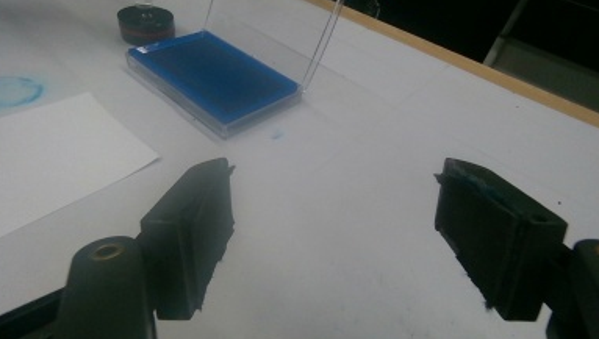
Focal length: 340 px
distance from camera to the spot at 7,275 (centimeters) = 16.5
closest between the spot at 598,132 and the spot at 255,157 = spot at 255,157
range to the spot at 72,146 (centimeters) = 23.2
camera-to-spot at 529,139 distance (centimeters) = 31.6
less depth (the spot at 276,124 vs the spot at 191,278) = spot at 191,278
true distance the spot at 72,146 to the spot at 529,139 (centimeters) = 38.1
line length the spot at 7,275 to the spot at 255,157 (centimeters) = 15.0
